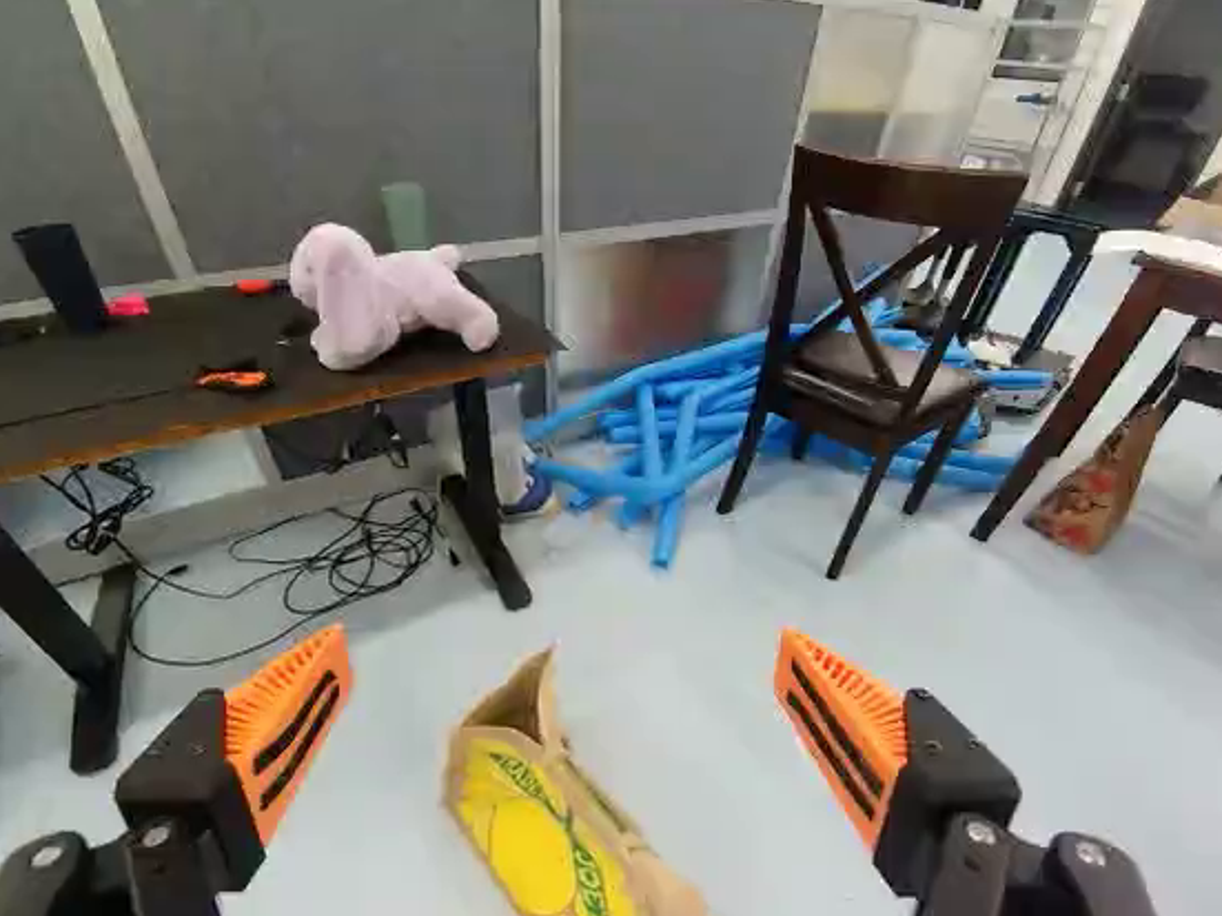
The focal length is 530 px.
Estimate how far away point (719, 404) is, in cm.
175.7
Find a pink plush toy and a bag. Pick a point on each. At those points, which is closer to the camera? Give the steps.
Pink plush toy: at (369, 298), depth ≈ 80.1 cm
Bag: at (1083, 511), depth ≈ 139.2 cm
Comparison: 80.1 < 139.2
Closer: pink plush toy
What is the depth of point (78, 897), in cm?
8.0
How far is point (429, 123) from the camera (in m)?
1.121
